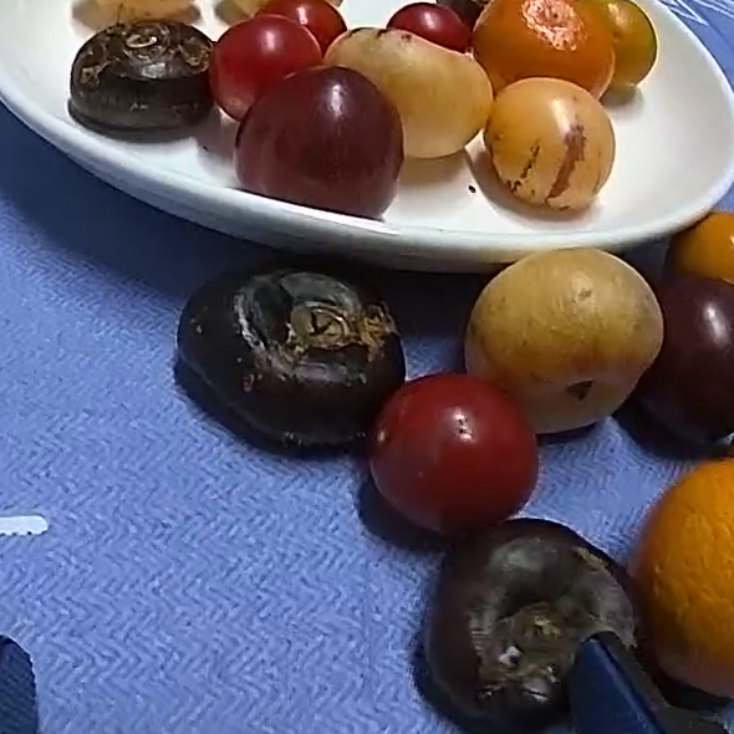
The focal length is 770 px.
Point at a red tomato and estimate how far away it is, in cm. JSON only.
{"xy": [449, 439], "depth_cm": 13.3}
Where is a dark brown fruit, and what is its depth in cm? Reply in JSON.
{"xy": [138, 75], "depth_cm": 18.3}
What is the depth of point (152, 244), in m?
0.188
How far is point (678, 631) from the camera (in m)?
0.122
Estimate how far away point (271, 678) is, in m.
0.133
